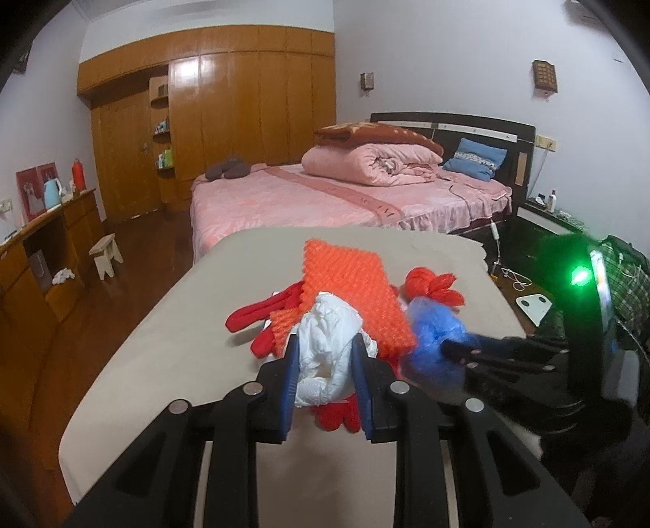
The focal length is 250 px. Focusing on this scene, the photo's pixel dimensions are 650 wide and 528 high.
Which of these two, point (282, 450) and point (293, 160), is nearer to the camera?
point (282, 450)

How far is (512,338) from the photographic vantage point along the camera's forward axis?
0.533ft

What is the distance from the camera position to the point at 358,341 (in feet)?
0.40

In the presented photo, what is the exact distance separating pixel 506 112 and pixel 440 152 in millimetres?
830

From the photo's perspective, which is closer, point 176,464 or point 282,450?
point 176,464

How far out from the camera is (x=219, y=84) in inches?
85.10

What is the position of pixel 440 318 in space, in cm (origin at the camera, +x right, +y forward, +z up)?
(11.3, 22.2, -4.0)

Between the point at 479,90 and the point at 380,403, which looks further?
the point at 479,90

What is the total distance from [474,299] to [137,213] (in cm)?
396.0

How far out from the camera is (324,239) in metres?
0.50

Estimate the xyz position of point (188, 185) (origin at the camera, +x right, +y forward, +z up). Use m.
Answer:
(-1.713, 2.644, 1.159)

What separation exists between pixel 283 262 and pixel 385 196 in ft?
2.55

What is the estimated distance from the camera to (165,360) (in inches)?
9.48

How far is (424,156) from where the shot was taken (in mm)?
1267

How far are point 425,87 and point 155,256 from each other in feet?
9.52

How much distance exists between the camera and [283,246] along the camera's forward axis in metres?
0.48

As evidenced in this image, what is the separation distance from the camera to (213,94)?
7.241 ft

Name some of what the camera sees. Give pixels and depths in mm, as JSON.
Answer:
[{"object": "orange bumpy mat", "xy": [349, 293], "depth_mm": 222}, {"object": "red plastic bag", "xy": [431, 282], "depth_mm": 307}, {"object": "brown wardrobe", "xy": [228, 114], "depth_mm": 2439}, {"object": "blue plastic bag", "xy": [431, 329], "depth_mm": 218}, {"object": "pink bed", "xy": [309, 199], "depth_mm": 992}, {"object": "tabletop", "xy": [171, 349], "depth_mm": 256}]
